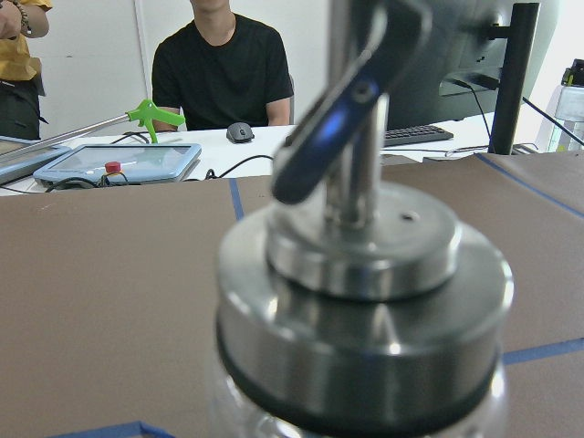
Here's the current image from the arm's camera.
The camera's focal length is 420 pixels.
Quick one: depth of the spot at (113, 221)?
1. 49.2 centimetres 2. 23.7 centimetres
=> 1.
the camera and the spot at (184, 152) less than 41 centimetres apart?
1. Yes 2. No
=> 2.
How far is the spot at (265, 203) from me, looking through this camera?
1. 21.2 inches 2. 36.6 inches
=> 1.
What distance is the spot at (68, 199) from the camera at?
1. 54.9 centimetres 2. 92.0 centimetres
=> 1.
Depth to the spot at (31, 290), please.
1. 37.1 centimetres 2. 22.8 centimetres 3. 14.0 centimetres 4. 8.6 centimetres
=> 1.
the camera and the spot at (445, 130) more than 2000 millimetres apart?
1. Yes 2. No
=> 2.
